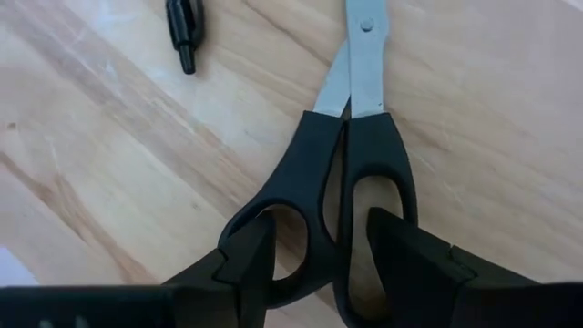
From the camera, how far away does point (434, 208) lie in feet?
0.346

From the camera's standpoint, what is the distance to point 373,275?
106 millimetres

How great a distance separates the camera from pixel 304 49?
4.36 inches

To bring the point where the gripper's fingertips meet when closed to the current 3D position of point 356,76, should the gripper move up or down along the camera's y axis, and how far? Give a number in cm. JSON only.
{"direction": "up", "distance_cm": 4.9}

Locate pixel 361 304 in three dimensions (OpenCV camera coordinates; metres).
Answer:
(0.024, 0.050, 0.106)

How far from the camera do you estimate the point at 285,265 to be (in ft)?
0.356

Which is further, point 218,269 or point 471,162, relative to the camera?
point 471,162

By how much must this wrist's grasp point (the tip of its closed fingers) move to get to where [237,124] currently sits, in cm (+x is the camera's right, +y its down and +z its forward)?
(-3.2, -3.6, 0.5)

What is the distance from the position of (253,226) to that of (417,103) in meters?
0.071

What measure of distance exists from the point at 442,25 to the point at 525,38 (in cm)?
2.8

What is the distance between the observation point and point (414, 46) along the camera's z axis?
103mm

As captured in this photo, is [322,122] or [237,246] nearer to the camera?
[237,246]

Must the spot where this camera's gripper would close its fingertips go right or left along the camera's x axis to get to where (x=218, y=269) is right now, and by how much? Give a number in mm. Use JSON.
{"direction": "left", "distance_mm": 26}

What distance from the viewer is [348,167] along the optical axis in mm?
96

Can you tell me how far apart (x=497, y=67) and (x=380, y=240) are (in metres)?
0.072

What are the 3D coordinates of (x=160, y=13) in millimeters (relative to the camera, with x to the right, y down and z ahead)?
(-53, -61, 116)

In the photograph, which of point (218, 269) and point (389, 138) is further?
point (389, 138)

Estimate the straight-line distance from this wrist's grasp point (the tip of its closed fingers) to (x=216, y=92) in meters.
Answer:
0.063

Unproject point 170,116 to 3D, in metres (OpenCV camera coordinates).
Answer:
(-0.049, -0.020, 0.117)

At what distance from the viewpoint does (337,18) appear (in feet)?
0.356

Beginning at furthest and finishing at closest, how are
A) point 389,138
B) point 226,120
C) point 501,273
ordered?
point 226,120 → point 389,138 → point 501,273

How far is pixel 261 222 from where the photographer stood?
0.092 m

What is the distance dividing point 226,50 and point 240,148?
3.8cm

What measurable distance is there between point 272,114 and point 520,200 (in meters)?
0.094

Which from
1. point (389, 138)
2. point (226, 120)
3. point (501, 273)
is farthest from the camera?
point (226, 120)

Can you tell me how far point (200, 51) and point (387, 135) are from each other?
0.078m

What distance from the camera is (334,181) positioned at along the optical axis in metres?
0.107
